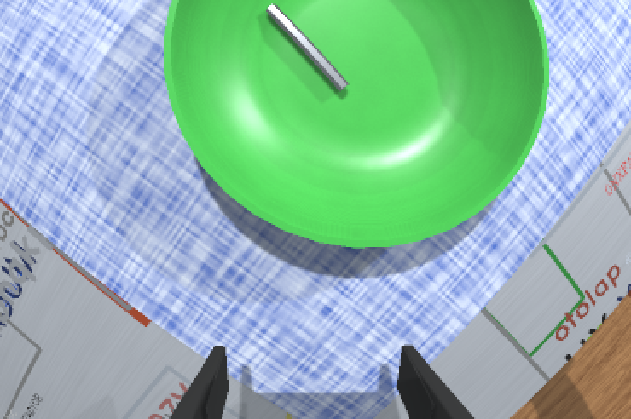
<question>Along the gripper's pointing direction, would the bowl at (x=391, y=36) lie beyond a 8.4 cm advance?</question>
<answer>no</answer>
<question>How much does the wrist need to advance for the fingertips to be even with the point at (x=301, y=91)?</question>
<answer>~0.047 m</answer>
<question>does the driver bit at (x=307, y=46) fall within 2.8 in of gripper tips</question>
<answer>no</answer>
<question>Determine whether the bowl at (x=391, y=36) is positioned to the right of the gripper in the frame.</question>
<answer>yes</answer>
